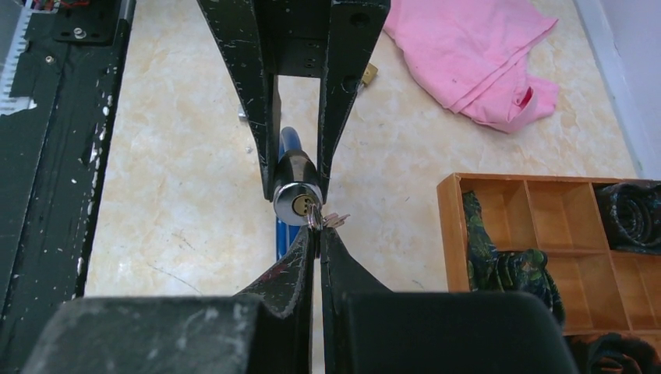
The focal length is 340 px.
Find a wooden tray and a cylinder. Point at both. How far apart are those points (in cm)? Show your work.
Wooden tray: at (565, 234), depth ≈ 42.5 cm
Cylinder: at (297, 192), depth ≈ 16.3 cm
Gap across the image ≈ 32.0 cm
Depth gap = 42.5 - 16.3 = 26.2 cm
Total distance = √(gap across the image² + depth gap²) = √(32.0² + 26.2²) = 41.4 cm
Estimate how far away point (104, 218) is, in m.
0.374
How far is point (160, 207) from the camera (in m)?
0.385
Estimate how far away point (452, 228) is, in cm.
38.1
